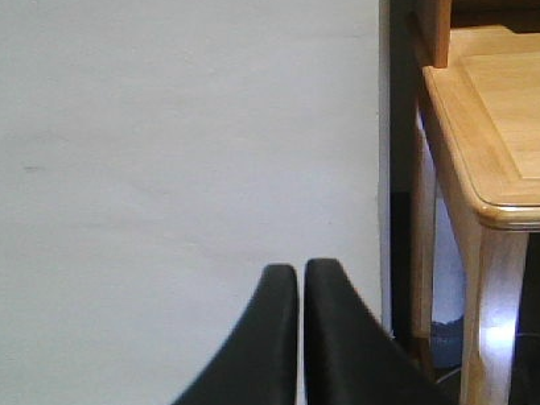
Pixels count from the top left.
the point at <395, 276> distance from lens (centimeters) ... 119
Euclidean distance the point at <395, 276> to the point at <123, 362> (centimeters) ... 49
shallower of the point at <123, 362> and the point at <83, 54> ... point at <83, 54>
the point at <156, 231> distance from lens (centimeters) ... 88
closer to camera (the point at <23, 120> vs the point at <86, 348>) ... point at <23, 120>
the point at <462, 74> depth value (centimeters) ... 72
Distance (the point at <462, 74>, the point at <86, 348>) (centimeters) ... 66
straight-line distance the point at <156, 231> to the point at <83, 54> (centimeters) ... 25
